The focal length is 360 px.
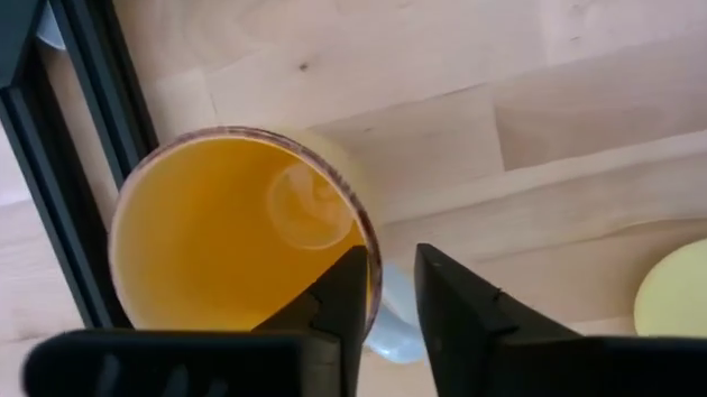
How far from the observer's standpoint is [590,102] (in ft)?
0.59

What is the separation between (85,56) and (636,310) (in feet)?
1.09

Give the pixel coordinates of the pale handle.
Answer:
(393,339)

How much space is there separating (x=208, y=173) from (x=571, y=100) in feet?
0.57

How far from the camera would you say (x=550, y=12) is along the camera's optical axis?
0.17 m

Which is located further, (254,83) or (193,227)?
(254,83)

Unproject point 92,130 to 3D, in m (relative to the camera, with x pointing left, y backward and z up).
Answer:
(0.156, -0.217, 0.041)

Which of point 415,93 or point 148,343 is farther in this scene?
point 415,93

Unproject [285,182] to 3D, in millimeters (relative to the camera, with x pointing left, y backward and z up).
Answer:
(37, -200, 9)

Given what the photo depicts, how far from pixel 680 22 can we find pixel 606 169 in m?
0.07

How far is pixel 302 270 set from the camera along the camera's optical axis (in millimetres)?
189

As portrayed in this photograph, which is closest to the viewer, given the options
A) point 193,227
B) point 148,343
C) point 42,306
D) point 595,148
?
point 148,343

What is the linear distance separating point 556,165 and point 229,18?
190 mm

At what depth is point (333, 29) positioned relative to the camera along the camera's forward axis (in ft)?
0.62

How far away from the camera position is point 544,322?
2.39 inches

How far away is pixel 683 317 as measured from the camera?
19.4 centimetres

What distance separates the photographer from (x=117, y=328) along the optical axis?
0.23 meters

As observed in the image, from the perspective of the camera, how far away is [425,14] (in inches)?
7.13
